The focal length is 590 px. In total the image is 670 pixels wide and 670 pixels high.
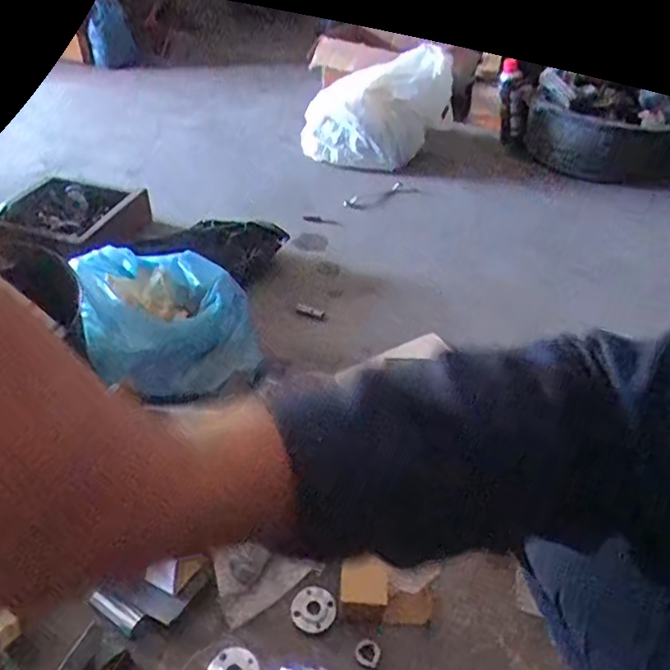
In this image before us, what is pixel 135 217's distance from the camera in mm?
1310

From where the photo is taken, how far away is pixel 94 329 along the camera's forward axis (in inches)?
33.72

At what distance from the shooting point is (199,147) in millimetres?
1647

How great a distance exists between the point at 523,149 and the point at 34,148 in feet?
4.820

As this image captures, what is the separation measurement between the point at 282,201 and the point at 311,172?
0.409 feet

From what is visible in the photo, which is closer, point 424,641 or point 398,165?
point 424,641

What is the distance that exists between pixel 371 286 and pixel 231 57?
4.623 ft

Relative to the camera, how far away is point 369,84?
1.440 m

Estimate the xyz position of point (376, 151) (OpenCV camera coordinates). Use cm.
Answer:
(11.2, -49.5, 158.2)

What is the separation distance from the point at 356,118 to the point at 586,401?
139.6 centimetres

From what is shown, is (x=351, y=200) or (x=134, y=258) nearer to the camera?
(x=134, y=258)

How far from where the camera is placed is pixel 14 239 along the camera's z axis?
1153mm

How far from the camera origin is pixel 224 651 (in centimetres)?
66.4

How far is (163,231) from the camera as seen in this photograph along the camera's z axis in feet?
4.304

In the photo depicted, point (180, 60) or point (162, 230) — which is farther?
point (180, 60)

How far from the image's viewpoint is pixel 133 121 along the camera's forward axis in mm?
1664

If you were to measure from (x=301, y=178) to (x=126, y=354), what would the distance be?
32.64 inches

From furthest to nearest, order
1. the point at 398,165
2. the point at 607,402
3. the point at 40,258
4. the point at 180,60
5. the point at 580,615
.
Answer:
1. the point at 180,60
2. the point at 398,165
3. the point at 40,258
4. the point at 580,615
5. the point at 607,402

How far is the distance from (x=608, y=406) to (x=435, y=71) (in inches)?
58.46

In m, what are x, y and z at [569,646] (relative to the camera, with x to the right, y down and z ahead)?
(0.184, 0.244, 0.460)

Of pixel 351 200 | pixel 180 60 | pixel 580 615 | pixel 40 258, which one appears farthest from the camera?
pixel 180 60

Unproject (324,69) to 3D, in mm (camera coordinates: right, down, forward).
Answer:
(-33, -849, 1877)

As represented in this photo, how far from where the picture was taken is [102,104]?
1.773 metres
